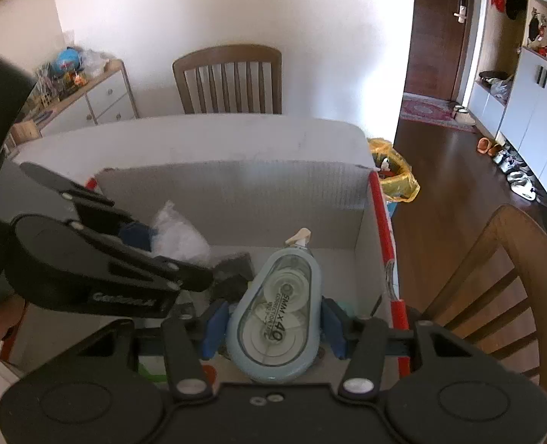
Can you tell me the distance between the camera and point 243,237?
30.0 cm

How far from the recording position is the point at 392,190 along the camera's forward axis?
1.117 m

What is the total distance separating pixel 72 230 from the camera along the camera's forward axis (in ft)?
0.359

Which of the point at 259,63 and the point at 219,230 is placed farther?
the point at 259,63

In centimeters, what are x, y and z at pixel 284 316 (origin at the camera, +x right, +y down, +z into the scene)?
(0.5, 4.7, 13.4)

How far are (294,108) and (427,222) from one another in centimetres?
88.7

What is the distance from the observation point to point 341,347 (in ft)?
0.316

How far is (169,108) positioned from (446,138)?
201.5cm

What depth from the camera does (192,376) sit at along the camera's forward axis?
0.192 feet

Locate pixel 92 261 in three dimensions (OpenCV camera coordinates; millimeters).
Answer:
(-74, 15, 98)

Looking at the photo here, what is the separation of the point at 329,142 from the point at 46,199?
41.7 centimetres

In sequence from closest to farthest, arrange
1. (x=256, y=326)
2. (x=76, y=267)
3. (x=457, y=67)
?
1. (x=76, y=267)
2. (x=256, y=326)
3. (x=457, y=67)

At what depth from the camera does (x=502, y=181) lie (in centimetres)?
155.0

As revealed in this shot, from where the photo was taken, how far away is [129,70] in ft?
3.629

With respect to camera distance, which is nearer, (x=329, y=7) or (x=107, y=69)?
(x=329, y=7)

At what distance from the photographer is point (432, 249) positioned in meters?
1.213

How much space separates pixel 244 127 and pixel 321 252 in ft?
1.017

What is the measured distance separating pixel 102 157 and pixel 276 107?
788 mm

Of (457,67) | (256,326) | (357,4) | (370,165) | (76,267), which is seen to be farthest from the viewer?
(457,67)

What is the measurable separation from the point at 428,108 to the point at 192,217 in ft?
8.895

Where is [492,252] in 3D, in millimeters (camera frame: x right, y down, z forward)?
(356, 43, 359)

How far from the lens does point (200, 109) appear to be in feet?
3.824

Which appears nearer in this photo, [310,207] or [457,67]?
[310,207]
